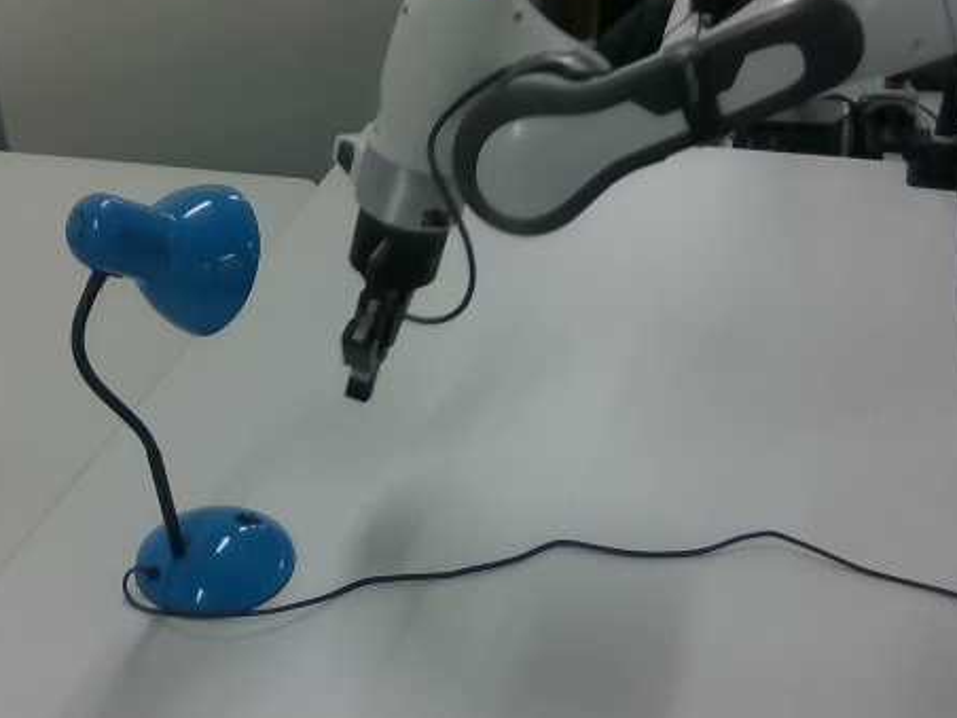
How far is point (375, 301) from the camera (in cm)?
103.8
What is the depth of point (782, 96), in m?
0.804
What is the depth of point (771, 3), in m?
0.796
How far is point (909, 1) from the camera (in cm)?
78.4
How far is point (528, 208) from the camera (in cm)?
86.1
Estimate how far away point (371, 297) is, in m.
1.038
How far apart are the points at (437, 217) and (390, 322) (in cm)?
11.3
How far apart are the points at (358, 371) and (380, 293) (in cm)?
9.4
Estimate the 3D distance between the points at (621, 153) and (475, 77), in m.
0.141
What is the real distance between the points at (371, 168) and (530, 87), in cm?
16.7
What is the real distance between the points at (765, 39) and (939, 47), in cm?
11.6
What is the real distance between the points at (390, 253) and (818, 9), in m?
0.350
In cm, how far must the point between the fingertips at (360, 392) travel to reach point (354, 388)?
1.9
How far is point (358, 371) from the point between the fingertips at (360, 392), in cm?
3.2
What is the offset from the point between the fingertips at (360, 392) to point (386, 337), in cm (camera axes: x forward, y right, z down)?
-5.8, 1.8, -4.2
